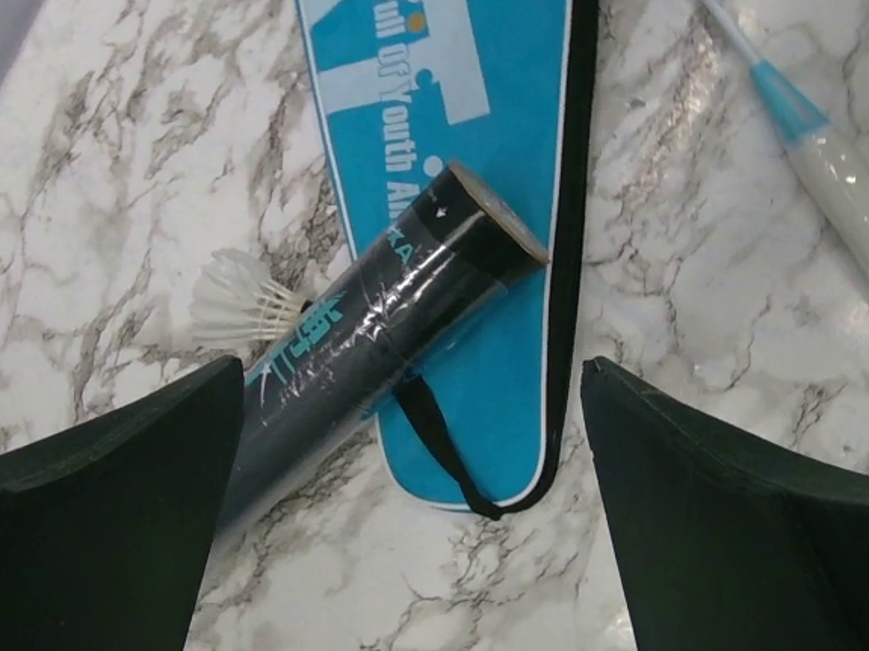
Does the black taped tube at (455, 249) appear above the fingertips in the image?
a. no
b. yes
b.
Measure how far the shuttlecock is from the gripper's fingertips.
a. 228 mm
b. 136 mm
a.
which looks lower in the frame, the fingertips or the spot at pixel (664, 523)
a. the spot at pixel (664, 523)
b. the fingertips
a.
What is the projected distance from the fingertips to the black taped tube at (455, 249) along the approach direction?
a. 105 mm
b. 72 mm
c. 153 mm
a.
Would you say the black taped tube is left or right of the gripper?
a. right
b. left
a.
